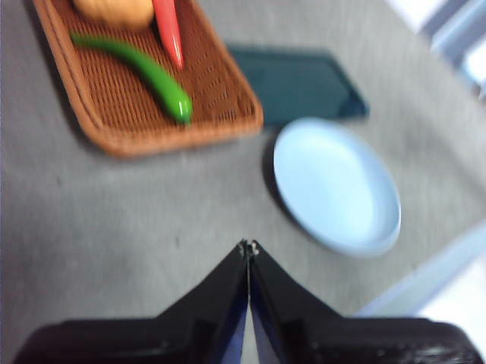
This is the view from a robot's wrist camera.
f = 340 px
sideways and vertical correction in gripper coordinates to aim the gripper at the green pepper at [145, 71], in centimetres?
left 12, up 5
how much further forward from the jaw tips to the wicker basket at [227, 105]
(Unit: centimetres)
30
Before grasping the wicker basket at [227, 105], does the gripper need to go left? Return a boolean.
True
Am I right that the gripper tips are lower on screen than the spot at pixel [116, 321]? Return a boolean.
False
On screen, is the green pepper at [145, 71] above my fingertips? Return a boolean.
True
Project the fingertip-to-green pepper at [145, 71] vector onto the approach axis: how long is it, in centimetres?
29
